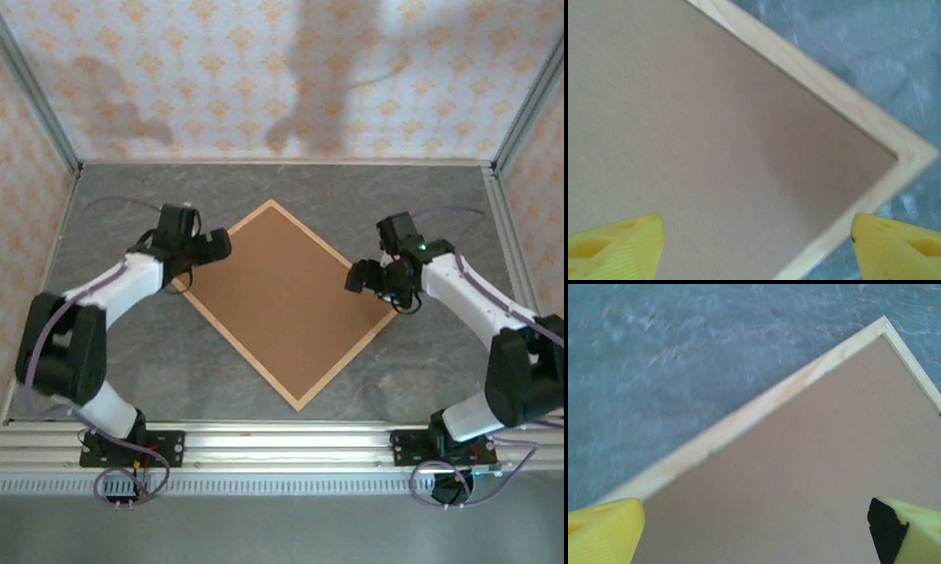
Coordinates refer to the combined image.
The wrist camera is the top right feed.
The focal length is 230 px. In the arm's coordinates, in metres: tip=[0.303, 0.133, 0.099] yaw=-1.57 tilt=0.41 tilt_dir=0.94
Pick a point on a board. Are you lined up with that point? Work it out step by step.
Board: pixel (714, 134)
Spot straight below the gripper: (794, 162)
Error right in the image ~ -0.065 m
Error up in the image ~ 0.017 m
Image right, in the arm's axes = (cos(yaw), sin(yaw)) = (cos(-1.57), sin(-1.57)) = (0.001, -1.000)
Image up, in the arm's axes = (-sin(yaw), cos(yaw)) = (1.000, 0.001)
Move = error right * image right + error up * image up = -0.065 * (0.001, -1.000) + 0.017 * (1.000, 0.001) = (0.017, 0.065) m
Target = tip + move = (0.303, 0.133) + (0.017, 0.065) = (0.320, 0.198) m
Distance to move = sqrt(0.017**2 + 0.065**2) = 0.067 m
Lined up (within 0.02 m)? 0.067 >= 0.02, so no
